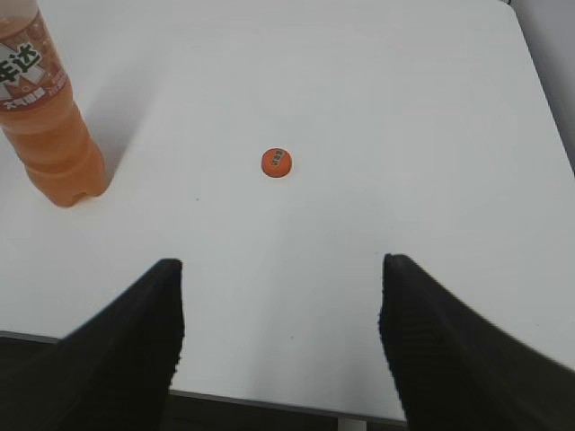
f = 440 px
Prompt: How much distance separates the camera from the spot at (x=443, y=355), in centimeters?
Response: 8.2 cm

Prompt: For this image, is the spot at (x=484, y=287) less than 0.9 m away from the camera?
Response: yep

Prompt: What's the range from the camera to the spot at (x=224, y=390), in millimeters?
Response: 312 mm

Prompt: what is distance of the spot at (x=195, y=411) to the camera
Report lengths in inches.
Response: 12.9 in

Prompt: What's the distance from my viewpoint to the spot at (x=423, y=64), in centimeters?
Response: 54.8 cm

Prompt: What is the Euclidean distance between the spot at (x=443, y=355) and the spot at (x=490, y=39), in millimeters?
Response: 606 mm

